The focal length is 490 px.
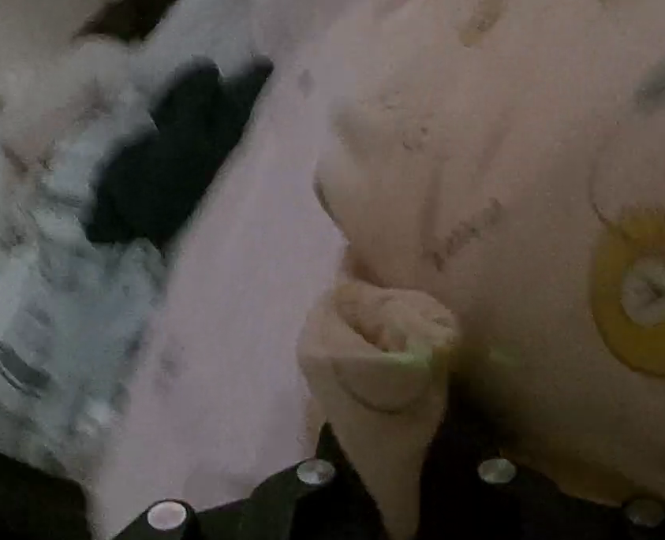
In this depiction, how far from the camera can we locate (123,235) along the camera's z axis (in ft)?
2.132

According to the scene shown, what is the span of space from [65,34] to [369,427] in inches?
68.21

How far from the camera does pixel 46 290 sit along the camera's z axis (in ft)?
2.171

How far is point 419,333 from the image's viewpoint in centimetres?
9.5

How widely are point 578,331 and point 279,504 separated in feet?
0.198

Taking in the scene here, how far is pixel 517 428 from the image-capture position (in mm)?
91

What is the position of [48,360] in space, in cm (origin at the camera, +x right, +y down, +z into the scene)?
(-40.9, 12.8, 60.4)

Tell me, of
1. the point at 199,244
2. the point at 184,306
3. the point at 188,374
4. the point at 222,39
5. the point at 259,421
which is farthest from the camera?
the point at 222,39

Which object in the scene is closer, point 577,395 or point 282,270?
point 577,395

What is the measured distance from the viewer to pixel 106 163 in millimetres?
659

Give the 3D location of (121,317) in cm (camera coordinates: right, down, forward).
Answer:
(-23.8, 5.3, 51.2)

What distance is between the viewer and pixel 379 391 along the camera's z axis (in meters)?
0.089

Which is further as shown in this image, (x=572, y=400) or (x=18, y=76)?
(x=18, y=76)

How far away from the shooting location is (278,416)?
0.660ft

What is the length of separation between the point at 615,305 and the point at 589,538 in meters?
0.040

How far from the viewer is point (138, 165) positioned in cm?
61.5

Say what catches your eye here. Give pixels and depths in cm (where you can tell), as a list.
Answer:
- garment [565, 182]
- dark cloth [178, 152]: 57.9 cm
- pale patterned cloth [12, 310]: 66.4 cm

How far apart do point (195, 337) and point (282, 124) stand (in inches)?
8.06
